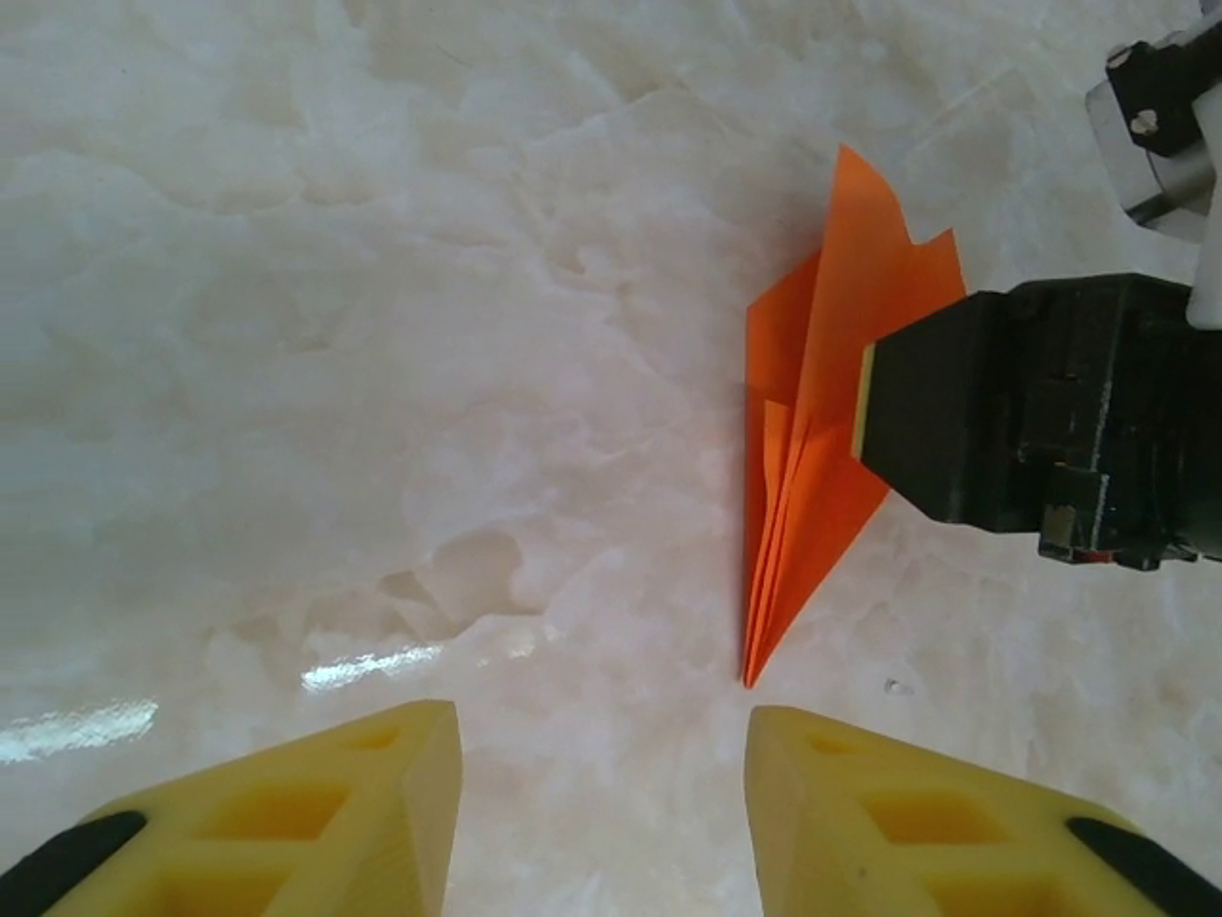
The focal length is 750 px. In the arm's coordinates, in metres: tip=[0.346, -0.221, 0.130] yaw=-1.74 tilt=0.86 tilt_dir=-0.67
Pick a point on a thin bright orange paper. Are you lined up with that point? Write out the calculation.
Thin bright orange paper: pixel (787, 402)
Going straight down, the gripper lands at: (383, 704)
Error right in the image: about 0.134 m
Error up in the image: about 0.103 m
Image right, in the arm's axes = (cos(yaw), sin(yaw)) = (cos(-1.74), sin(-1.74)) = (-0.168, -0.986)
Image up, in the arm's axes = (-sin(yaw), cos(yaw)) = (0.986, -0.168)
Move = error right * image right + error up * image up = 0.134 * (-0.168, -0.986) + 0.103 * (0.986, -0.168) = (0.079, -0.149) m
Goal = tip + move = (0.346, -0.221) + (0.079, -0.149) = (0.425, -0.370) m
Distance to move = sqrt(0.079^2 + (-0.149)^2) = 0.169 m
Lined up (within 0.02 m)? 0.169 >= 0.02, so no
